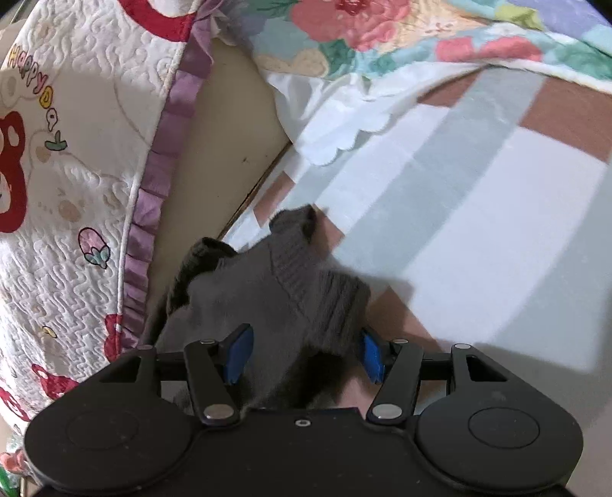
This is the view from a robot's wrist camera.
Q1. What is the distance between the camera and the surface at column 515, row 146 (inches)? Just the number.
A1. 5.0

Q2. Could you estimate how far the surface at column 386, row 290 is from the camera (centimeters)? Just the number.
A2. 16.6

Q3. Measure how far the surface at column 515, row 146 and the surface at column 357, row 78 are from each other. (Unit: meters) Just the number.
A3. 0.242

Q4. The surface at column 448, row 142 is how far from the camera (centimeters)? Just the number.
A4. 17.0

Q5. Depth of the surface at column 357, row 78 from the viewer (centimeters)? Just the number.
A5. 29.8

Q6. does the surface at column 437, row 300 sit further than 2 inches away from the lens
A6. yes

